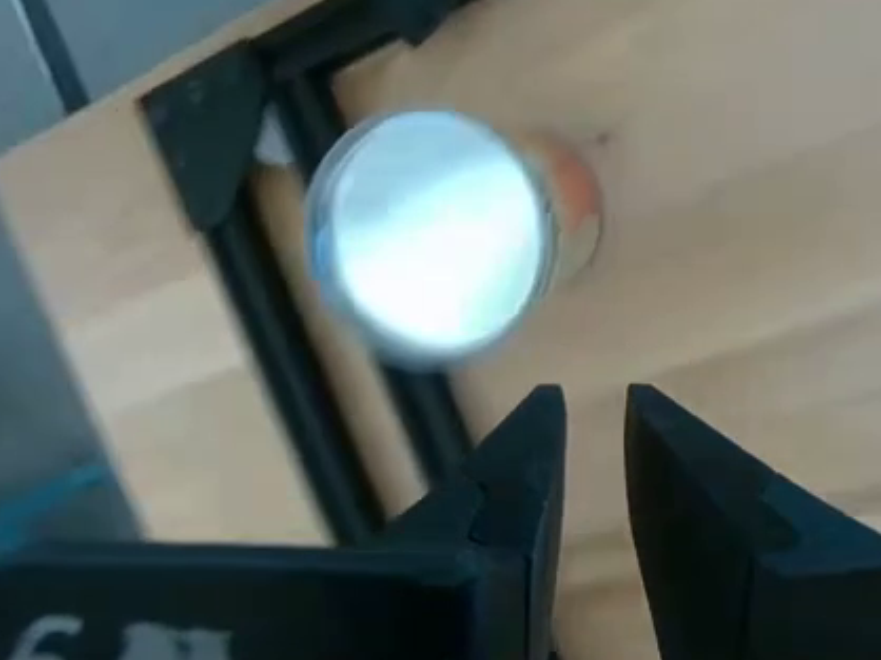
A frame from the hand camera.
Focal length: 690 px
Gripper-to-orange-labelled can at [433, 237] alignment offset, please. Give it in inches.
1.4 inches left; 0.4 inches up

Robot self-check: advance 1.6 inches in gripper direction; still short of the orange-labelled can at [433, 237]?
Yes

